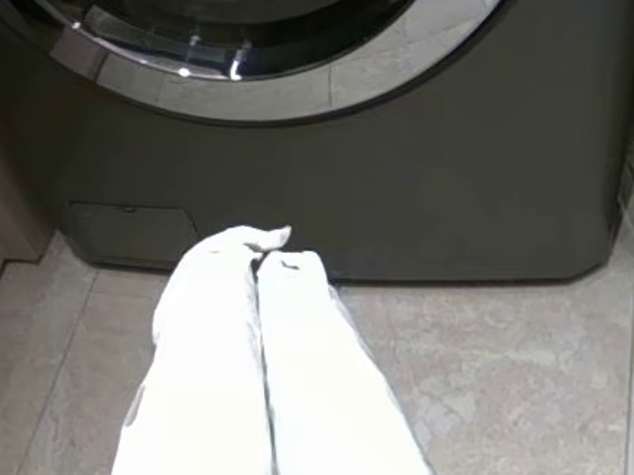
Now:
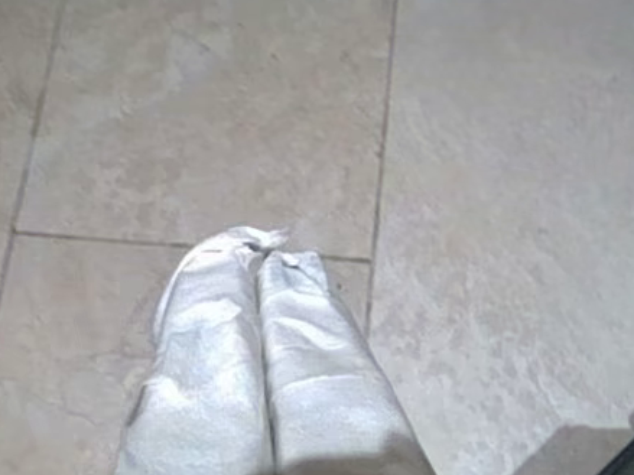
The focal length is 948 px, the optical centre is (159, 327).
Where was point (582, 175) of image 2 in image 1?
out of view
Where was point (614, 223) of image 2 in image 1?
out of view
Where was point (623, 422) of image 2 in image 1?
out of view
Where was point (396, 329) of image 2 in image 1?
out of view
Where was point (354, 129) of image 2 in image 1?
out of view
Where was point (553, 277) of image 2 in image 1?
out of view
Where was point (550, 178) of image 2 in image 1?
out of view
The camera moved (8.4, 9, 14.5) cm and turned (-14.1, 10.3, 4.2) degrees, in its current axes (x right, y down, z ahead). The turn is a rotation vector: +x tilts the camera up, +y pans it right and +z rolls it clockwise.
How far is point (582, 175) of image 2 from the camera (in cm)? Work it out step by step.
In image 1: out of view, so can't triangulate
Estimated depth ≈ 85.6 cm
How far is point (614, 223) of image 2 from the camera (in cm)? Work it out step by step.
In image 1: out of view, so can't triangulate
Estimated depth ≈ 83.7 cm
